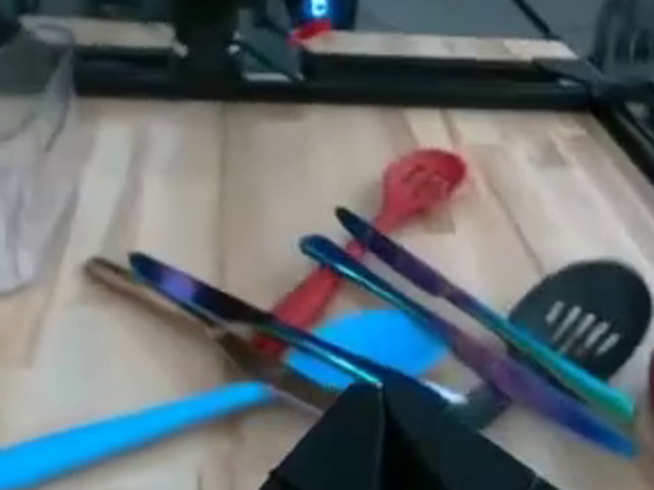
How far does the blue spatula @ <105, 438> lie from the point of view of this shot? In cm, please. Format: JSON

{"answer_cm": 34.1}

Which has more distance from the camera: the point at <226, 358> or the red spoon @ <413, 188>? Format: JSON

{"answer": "red spoon @ <413, 188>"}

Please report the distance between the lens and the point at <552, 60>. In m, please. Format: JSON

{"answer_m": 0.758}

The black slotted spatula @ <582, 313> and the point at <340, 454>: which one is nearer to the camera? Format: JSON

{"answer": "point at <340, 454>"}

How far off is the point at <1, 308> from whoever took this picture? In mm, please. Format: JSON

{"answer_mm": 425}

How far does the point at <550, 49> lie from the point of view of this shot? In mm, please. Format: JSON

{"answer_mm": 826}

